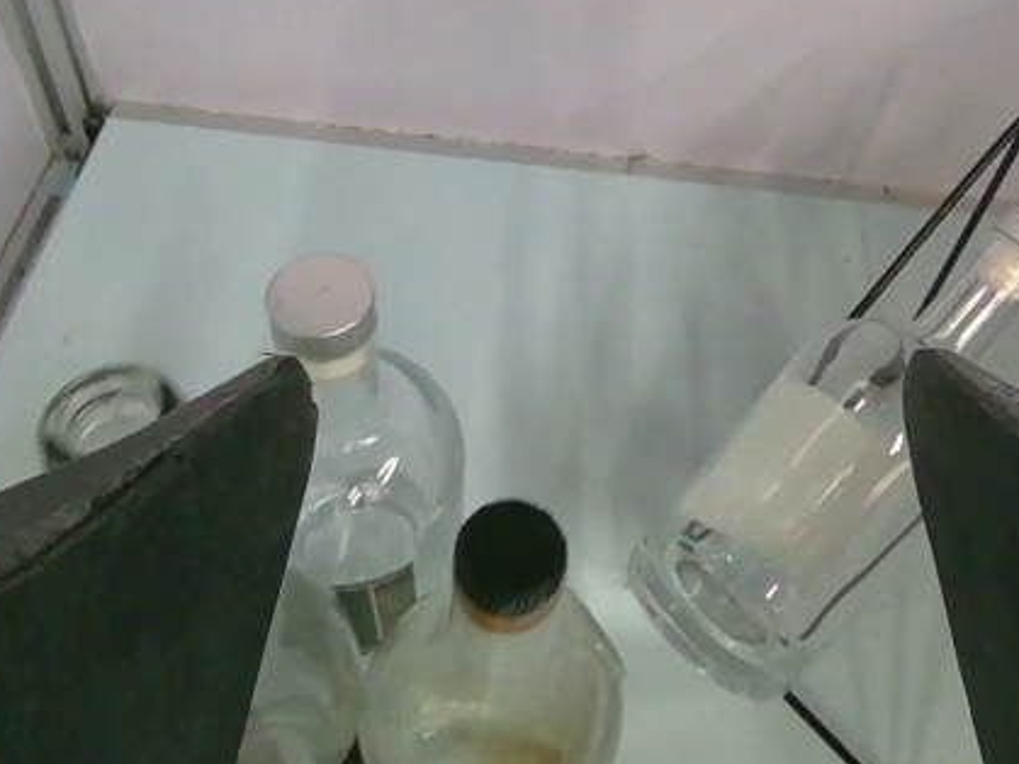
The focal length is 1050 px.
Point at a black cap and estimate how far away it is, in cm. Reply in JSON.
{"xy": [504, 565], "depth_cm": 25.6}
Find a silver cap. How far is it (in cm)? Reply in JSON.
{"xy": [317, 298], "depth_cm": 32.5}
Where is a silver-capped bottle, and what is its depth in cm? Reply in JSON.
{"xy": [798, 504], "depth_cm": 45.6}
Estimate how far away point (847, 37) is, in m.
0.645
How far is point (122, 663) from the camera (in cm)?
9.3
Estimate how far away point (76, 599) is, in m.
0.085
